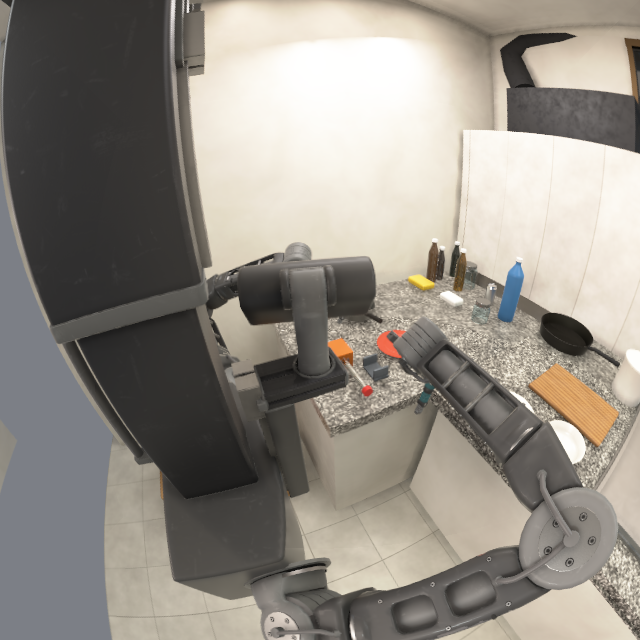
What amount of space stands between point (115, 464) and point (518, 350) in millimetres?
2471

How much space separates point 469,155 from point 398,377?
150.5 centimetres

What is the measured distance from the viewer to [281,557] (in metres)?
0.247

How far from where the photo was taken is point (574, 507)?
0.144 m

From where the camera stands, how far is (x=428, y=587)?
18.3 centimetres

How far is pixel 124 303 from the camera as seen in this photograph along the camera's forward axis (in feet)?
0.552

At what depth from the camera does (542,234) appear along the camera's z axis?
120.2 centimetres

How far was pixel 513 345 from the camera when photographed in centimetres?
113.5

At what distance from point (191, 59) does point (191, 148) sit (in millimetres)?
75

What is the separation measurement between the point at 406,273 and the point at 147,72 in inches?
74.57

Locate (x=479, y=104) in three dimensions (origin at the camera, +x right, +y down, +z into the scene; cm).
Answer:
(111.4, -150.5, 142.3)

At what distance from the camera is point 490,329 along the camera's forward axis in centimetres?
125.8

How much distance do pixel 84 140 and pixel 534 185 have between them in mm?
1768

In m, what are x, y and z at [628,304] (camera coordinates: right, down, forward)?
(1.425, -0.072, 0.798)

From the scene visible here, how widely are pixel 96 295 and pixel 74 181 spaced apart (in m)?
0.078

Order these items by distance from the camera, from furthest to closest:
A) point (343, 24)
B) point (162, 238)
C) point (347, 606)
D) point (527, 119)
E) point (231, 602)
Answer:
1. point (527, 119)
2. point (343, 24)
3. point (231, 602)
4. point (347, 606)
5. point (162, 238)

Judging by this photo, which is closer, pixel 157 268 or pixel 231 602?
pixel 157 268

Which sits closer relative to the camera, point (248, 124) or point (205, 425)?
point (205, 425)

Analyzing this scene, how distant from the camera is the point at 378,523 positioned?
48.81 inches

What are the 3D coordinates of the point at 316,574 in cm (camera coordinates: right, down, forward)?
(-0.5, 35.6, 29.8)

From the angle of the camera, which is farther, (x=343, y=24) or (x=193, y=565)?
(x=343, y=24)

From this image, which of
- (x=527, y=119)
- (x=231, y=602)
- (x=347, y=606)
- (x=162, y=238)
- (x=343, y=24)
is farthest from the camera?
(x=527, y=119)

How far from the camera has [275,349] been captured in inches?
69.28
